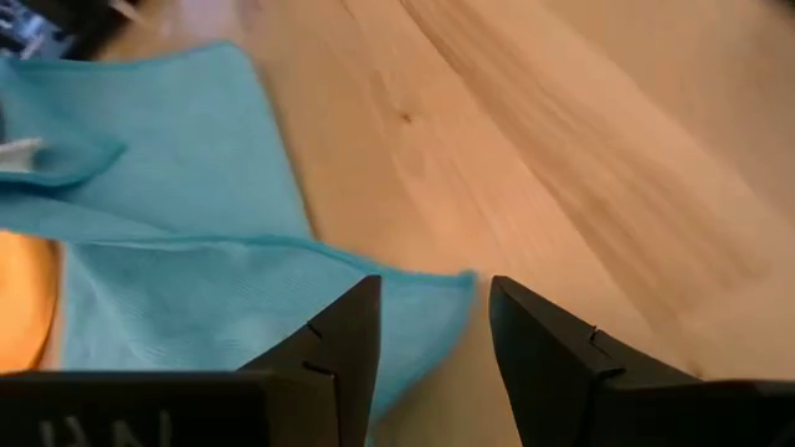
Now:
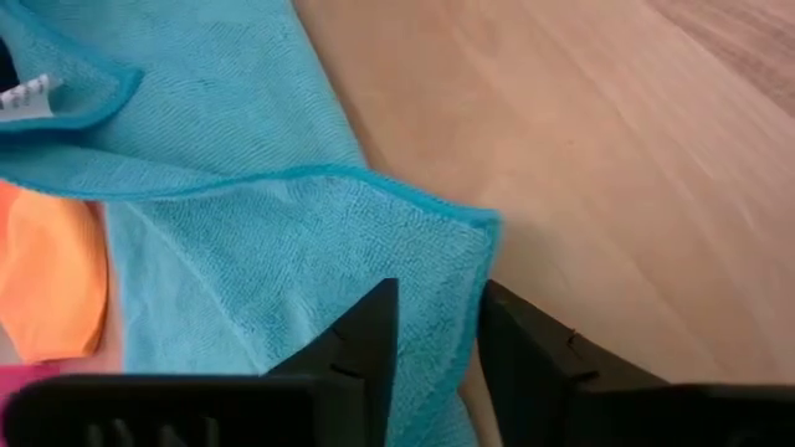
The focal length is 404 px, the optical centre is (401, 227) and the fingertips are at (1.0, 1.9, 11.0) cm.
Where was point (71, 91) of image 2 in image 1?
[52, 155]
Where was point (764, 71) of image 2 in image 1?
[589, 228]
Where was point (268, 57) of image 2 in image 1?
[244, 149]
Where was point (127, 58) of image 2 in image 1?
[114, 135]
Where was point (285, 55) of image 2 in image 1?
[258, 149]
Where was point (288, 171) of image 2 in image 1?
[250, 238]
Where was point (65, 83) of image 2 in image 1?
[49, 148]
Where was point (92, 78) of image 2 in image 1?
[76, 147]
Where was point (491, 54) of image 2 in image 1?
[417, 178]
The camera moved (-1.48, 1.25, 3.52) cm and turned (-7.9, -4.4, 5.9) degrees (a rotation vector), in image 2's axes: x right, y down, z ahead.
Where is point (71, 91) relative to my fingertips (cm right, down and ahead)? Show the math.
Match in image 1: (52, 155)
Lens distortion: small
With the camera's turn undone = (52, 155) rotated by (7.9, 4.4, -5.9) degrees = (86, 136)
Shift in y = 136 − 91 = 45 px
Pixels from centre = 136 − 227 = -91 px
Depth = (focal length × move down − pixels from centre × move ahead) / shift = (404 × 1.25 − (-91) × 3.52) / 45 = (505 − (-320.32)) / 45 = 825.32 / 45 = 18.3 cm
Right of the camera ≈ -15.2 cm
Down from the camera ≈ -6.3 cm
Offset = (right, down, depth) − fingertips = (-15.2, -6.3, 18.3) − (1.0, 1.9, 11.0) = (-16.2, -8.2, 7.3) cm
If I closed now, would that point be between the fingertips? no
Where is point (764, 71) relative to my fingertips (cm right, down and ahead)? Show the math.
Match in image 1: (589, 228)
Lens distortion: small
With the camera's turn undone = (589, 228) rotated by (7.9, 4.4, -5.9) degrees = (627, 149)
Shift in x = 627 − 764 = -137 px
Pixels from centre = 627 − 401 = 226 px
Depth = (focal length × move right − pixels from centre × move ahead) / shift = (404 × (-1.48) − 226 × 3.52) / (-137) = (-597.92 − 795.52) / (-137) = -1393.44 / (-137) = 10.2 cm
Right of the camera ≈ 9.3 cm
Down from the camera ≈ -4.0 cm
Offset = (right, down, depth) − fingertips = (9.3, -4.0, 10.2) − (1.0, 1.9, 11.0) = (8.3, -5.9, -0.8) cm
If I closed now, would that point be between the fingertips? no
